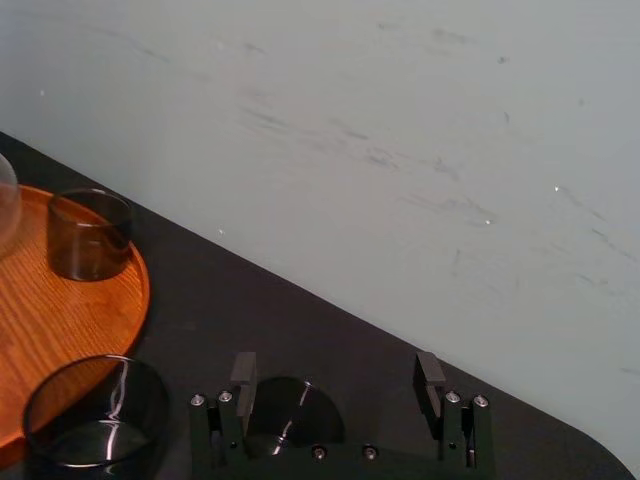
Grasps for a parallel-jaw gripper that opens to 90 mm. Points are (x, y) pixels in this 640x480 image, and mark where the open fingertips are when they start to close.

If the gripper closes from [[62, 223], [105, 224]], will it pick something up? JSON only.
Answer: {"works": false, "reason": "too_narrow"}

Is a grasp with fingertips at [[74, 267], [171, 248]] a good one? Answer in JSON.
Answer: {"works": false, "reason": "slips"}

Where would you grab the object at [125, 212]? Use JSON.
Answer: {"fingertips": [[35, 247], [141, 233]]}

